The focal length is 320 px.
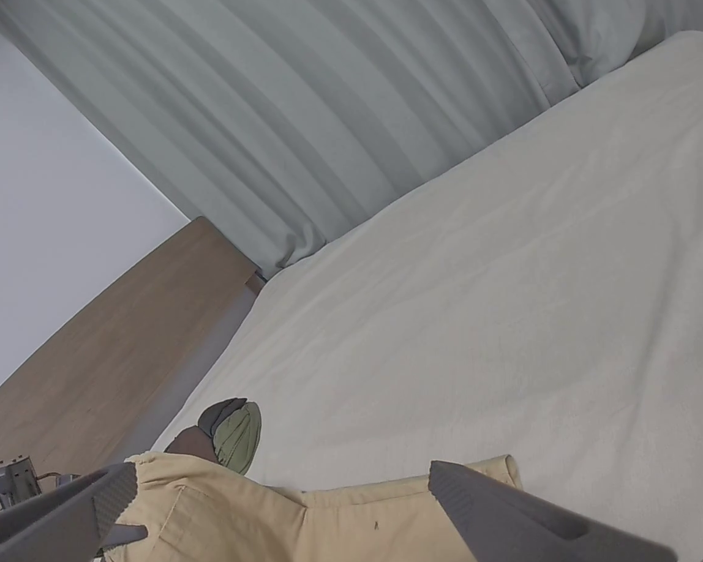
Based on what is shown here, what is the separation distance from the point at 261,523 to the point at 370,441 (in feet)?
0.538

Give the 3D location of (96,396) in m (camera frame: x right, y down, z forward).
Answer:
(-0.776, 0.354, 0.739)

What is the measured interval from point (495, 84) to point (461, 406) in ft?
3.391

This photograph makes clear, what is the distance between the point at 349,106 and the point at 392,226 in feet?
1.504

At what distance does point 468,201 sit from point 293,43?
78.5 centimetres

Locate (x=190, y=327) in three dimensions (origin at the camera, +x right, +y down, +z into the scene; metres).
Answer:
(-0.619, 0.176, 1.119)

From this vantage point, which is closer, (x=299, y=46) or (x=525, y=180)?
(x=525, y=180)

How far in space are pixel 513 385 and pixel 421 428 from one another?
0.368 ft

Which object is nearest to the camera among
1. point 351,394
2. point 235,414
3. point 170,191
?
point 351,394

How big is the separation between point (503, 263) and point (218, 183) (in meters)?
1.206

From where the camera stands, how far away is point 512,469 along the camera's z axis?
0.234 meters

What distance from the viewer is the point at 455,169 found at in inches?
40.72

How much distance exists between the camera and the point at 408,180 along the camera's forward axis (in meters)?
1.172

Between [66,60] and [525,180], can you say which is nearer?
[525,180]

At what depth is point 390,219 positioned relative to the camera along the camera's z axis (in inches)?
41.66

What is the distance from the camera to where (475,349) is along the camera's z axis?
394 mm

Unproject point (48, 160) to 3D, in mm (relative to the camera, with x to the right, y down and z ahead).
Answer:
(-1263, -569, 940)

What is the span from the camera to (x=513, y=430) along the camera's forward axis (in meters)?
0.275

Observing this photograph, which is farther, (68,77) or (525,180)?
(68,77)

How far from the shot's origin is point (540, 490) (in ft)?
0.704

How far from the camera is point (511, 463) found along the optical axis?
9.44 inches

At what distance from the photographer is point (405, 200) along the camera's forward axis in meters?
1.104

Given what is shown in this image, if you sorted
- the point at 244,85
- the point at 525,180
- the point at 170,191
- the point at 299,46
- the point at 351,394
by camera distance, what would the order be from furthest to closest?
the point at 170,191, the point at 244,85, the point at 299,46, the point at 525,180, the point at 351,394
